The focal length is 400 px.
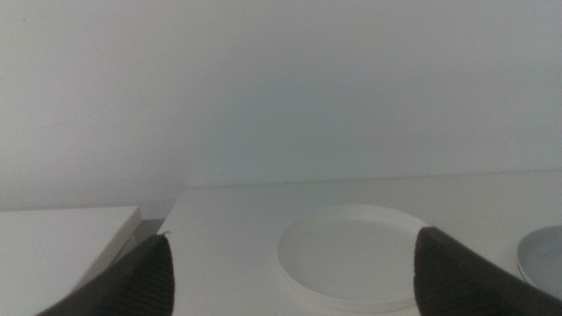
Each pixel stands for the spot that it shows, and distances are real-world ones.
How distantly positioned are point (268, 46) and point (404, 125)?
241 mm

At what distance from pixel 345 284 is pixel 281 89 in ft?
1.015

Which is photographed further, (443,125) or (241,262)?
(443,125)

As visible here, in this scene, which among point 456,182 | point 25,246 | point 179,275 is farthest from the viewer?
point 456,182

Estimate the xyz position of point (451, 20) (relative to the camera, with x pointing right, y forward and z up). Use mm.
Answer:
(232, 557, 195)

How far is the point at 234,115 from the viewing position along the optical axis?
61.6 centimetres

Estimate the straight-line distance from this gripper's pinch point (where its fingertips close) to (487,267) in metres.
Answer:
0.051

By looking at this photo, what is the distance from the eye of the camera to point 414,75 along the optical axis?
1.929 feet

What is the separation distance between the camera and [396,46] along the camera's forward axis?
0.572 meters

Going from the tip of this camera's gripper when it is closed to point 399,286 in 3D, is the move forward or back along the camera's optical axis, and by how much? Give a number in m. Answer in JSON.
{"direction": "forward", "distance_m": 0.281}

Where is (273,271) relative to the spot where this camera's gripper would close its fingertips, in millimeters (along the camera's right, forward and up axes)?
(-17, 320, -95)

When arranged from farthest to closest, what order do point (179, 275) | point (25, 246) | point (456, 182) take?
1. point (456, 182)
2. point (25, 246)
3. point (179, 275)

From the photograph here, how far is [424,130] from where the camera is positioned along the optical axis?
620 mm

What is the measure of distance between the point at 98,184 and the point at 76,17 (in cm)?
26.4

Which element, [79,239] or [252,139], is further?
[252,139]

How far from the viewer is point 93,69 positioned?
1.946ft

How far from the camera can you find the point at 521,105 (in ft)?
1.975

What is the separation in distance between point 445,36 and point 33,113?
62.8 centimetres

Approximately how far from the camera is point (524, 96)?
23.48 inches

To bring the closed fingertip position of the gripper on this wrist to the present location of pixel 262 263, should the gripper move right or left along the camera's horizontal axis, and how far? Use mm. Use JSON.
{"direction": "left", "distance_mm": 30}

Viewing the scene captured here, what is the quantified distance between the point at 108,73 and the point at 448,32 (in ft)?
1.630

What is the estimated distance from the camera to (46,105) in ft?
2.016

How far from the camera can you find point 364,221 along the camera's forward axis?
0.523 meters

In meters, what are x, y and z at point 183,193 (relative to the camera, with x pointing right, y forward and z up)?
(-0.166, 0.651, -0.055)

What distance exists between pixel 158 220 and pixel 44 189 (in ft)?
0.644

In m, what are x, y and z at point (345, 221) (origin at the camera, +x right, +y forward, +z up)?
(0.080, 0.527, -0.082)

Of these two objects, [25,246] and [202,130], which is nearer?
[25,246]
